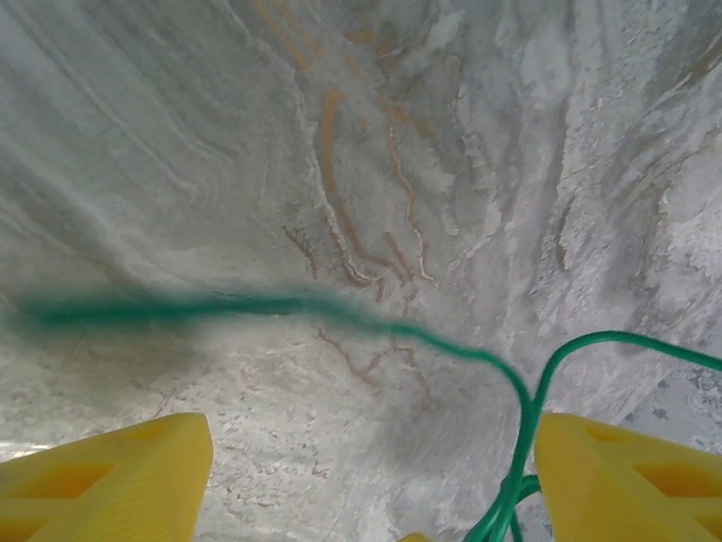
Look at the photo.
Input: Need depth of the spot at pixel (477,81) from the camera.
1. 2.5 cm 2. 10.1 cm 3. 20.3 cm 4. 5.1 cm
Output: 2
Input: Need depth of the spot at pixel (147,498) from the camera.
1. 12.5 cm 2. 7.0 cm
Output: 2
Input: Need depth of the spot at pixel (349,252) from the camera.
1. 17.3 cm 2. 11.0 cm
Output: 2
Input: Need depth of the spot at pixel (175,96) from the camera.
1. 7.0 cm 2. 3.2 cm 3. 15.1 cm 4. 1.5 cm
Output: 1
Input: Need depth of the spot at pixel (72,151) from the camera.
1. 6.7 cm 2. 9.7 cm 3. 14.0 cm 4. 4.6 cm
Output: 1
Input: Need depth of the spot at pixel (182,298) from the camera.
1. 5.6 cm 2. 9.1 cm
Output: 2
Input: Is the camera more than 17 cm away from the spot at pixel (406,116)?
1. No 2. Yes
Output: 1
